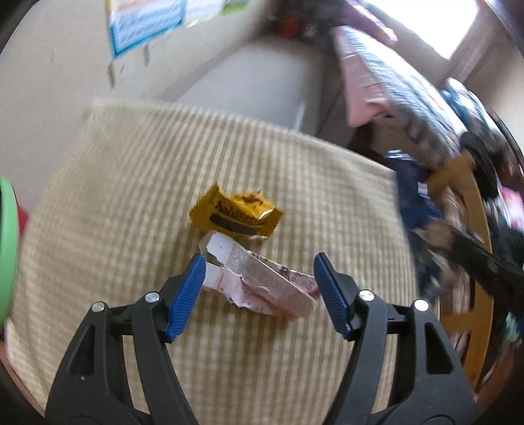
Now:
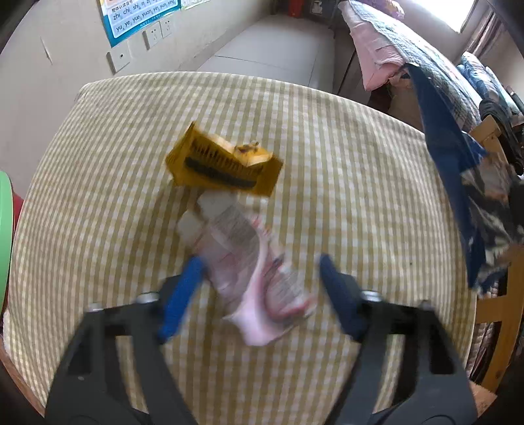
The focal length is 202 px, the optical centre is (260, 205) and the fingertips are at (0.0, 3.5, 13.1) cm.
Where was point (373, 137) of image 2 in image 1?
[353, 182]
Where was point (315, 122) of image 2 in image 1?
[306, 169]
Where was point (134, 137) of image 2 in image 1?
[151, 171]
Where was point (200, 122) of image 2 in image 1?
[211, 165]
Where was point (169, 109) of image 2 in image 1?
[182, 148]
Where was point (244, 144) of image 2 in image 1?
[249, 192]
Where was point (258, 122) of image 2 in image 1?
[259, 168]
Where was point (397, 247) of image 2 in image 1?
[366, 273]
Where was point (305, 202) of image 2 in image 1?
[296, 239]
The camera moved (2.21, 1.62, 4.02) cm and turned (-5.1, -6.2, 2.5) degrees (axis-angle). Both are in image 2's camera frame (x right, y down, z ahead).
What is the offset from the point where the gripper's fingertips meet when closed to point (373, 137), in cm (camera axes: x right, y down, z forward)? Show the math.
In image 1: (353, 182)
Lens distortion: too large to triangulate
Depth by eye ≈ 18.1 cm
Right of the camera ≈ 11.9 cm
Down from the camera ≈ -7.2 cm
Offset = (right, down, depth) − fingertips = (11.9, -7.2, 18.1) − (0.0, 3.5, 13.1) = (11.9, -10.7, 5.0) cm
Between the fingers? no
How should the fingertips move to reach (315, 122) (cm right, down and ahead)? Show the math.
In image 1: (306, 169)
Lens distortion: too large to triangulate
Depth by eye ≈ 17.7 cm
Right of the camera ≈ 5.2 cm
Down from the camera ≈ -8.0 cm
Offset = (right, down, depth) − fingertips = (5.2, -8.0, 17.7) − (0.0, 3.5, 13.1) = (5.2, -11.5, 4.6) cm
Between the fingers? no
